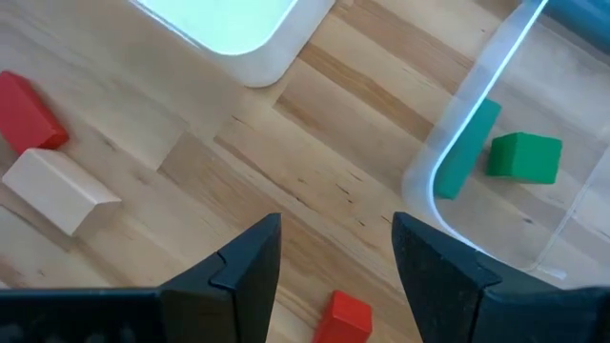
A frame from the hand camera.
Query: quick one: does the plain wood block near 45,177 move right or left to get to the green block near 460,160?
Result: right
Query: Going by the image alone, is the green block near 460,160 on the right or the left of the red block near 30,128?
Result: right
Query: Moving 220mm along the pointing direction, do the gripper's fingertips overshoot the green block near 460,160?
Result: Yes.
